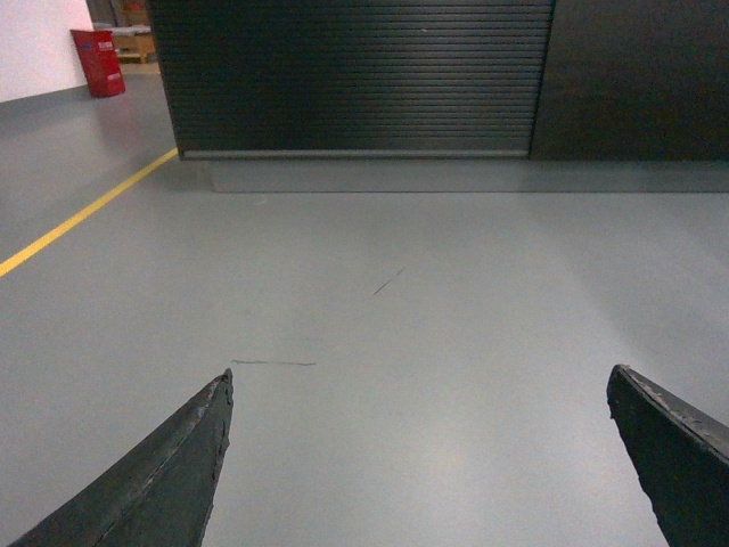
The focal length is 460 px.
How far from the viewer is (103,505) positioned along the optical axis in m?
0.07

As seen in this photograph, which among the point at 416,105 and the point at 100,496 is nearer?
the point at 100,496

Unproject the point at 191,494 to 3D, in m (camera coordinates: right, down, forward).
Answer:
(-0.033, 0.039, 0.083)

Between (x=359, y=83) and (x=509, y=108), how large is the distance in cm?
54.9

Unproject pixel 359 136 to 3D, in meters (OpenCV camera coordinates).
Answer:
(-0.052, -0.550, 1.721)

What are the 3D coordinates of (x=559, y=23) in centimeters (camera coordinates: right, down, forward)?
(61.2, -85.1, 149.7)

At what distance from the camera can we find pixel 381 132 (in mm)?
1713

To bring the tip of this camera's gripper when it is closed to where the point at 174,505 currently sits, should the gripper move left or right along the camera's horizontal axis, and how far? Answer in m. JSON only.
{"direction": "left", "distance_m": 0.043}

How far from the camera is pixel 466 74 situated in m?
1.60

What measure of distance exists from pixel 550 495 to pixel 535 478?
3.4 cm

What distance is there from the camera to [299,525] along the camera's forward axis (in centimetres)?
69.1

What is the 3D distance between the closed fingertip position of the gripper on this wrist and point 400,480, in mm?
724

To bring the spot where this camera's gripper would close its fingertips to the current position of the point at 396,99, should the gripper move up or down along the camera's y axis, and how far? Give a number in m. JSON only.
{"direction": "up", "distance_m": 0.683}

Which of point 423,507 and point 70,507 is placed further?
point 423,507

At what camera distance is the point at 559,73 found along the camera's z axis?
5.160 feet

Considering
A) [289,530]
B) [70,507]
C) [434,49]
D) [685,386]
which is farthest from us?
[434,49]

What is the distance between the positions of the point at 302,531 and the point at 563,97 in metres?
1.59

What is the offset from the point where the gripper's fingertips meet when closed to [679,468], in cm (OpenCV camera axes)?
(4.2, 0.9, -2.4)

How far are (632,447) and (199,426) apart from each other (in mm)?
82

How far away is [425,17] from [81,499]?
1.73 m

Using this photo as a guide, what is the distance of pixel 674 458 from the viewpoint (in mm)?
77

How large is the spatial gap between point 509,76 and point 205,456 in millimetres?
1763

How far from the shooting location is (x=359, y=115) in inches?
66.31

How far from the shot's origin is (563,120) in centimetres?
165.0

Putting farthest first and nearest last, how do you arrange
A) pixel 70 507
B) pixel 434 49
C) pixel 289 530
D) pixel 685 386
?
pixel 434 49, pixel 685 386, pixel 289 530, pixel 70 507

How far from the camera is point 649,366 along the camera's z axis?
0.99 m

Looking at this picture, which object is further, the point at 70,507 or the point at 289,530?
the point at 289,530
